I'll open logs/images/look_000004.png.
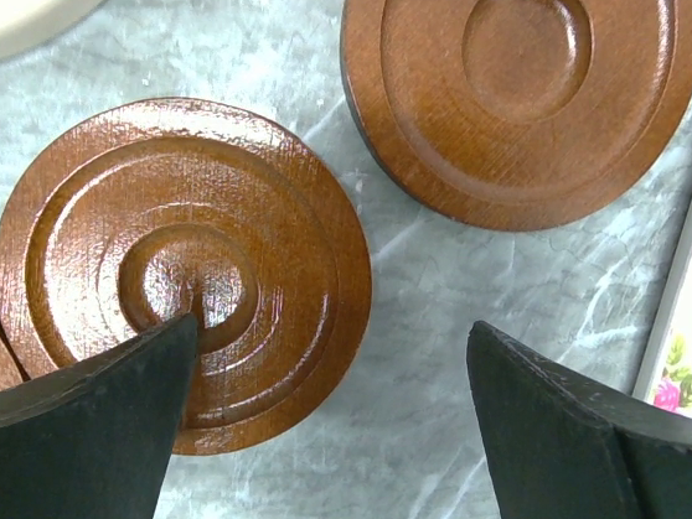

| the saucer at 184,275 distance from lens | 15 centimetres. |
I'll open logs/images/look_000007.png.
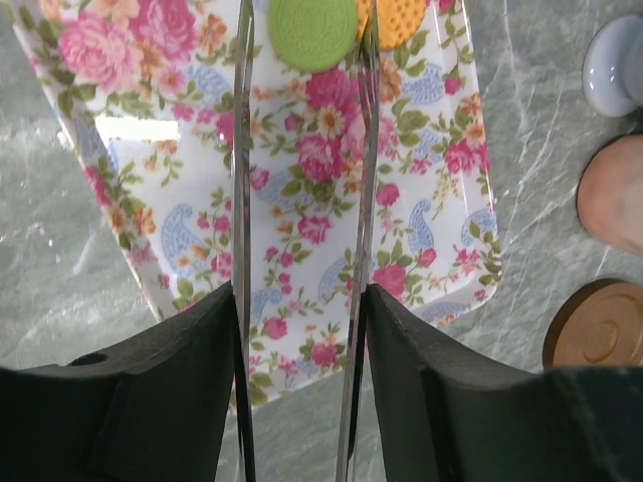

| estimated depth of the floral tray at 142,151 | 20 centimetres. |
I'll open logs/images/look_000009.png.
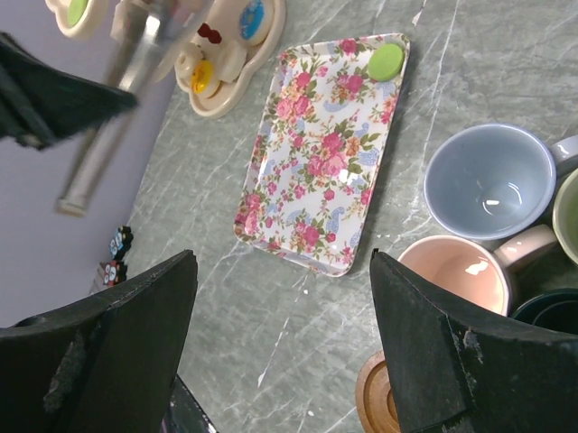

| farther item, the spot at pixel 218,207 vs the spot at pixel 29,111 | The spot at pixel 218,207. |
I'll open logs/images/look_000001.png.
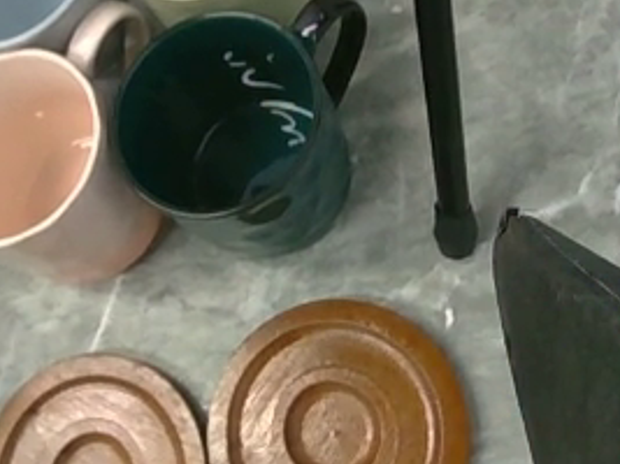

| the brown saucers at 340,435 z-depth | 39 centimetres. |
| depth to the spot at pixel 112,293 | 44 centimetres. |
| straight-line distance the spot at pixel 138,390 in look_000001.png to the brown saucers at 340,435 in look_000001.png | 9 centimetres. |
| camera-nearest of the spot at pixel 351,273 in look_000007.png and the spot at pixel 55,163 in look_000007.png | The spot at pixel 55,163 in look_000007.png. |
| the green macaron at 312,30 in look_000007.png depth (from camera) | 20 centimetres. |
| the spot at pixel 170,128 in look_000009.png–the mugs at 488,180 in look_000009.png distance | 63 centimetres. |
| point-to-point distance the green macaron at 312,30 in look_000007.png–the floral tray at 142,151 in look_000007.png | 11 centimetres. |
